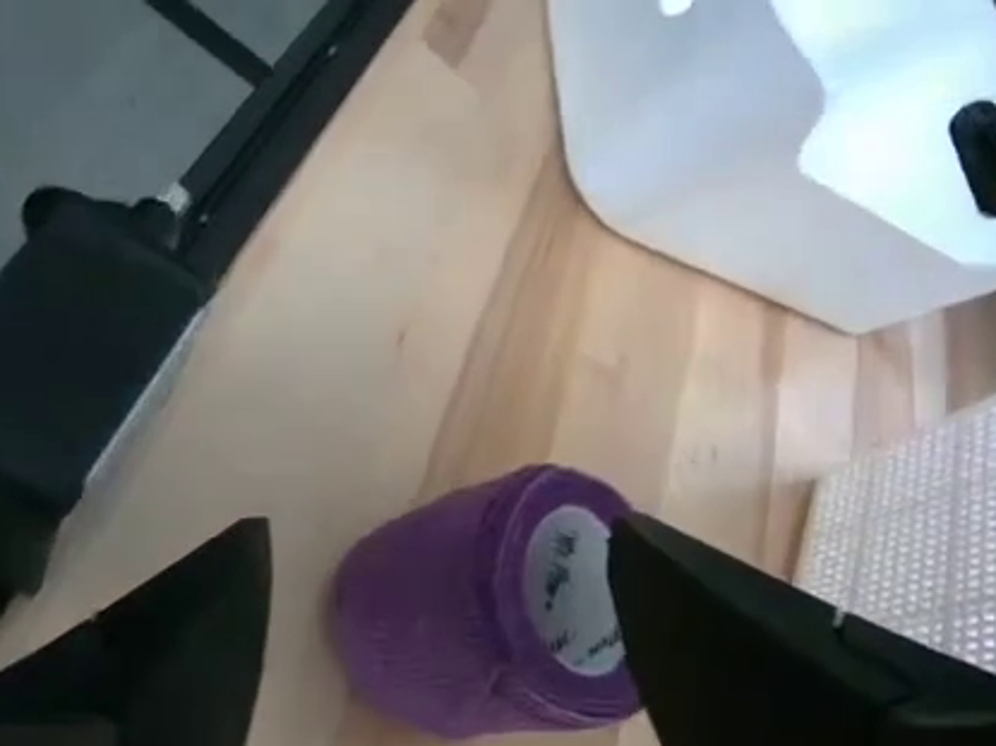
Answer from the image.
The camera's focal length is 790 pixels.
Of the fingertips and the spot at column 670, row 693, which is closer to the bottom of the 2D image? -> the spot at column 670, row 693
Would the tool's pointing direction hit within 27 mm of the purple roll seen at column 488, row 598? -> yes
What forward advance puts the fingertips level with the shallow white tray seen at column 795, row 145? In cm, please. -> about 13.7 cm
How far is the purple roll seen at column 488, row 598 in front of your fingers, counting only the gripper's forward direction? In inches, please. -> about 0.5 in
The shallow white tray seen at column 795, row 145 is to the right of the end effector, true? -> yes
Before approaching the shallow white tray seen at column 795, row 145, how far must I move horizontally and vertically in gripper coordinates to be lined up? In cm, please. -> right by 10.3 cm, then up by 5.3 cm
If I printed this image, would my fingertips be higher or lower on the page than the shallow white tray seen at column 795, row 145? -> lower
